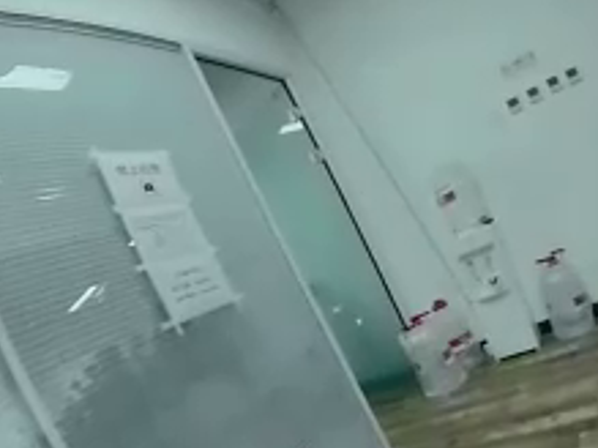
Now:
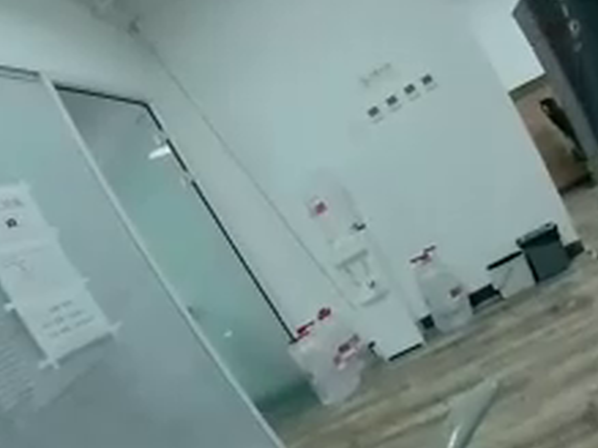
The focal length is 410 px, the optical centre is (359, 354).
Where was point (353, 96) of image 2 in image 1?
[492, 85]
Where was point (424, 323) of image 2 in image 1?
[542, 328]
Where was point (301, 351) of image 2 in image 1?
[412, 340]
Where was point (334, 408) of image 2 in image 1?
[437, 402]
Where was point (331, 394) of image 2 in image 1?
[436, 388]
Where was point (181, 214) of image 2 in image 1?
[309, 191]
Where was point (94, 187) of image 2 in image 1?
[228, 158]
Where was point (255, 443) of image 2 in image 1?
[355, 426]
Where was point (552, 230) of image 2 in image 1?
out of view
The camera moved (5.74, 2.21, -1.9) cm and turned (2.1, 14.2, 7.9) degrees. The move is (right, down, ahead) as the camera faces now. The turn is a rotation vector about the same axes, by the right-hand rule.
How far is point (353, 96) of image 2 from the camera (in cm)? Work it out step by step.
Same point in image 1: (492, 85)
Lens distortion: too large to triangulate
Depth by eye ≈ 243.1 cm
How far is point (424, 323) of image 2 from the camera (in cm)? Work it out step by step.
Same point in image 1: (542, 328)
Lens distortion: too large to triangulate
Depth by eye ≈ 283.9 cm
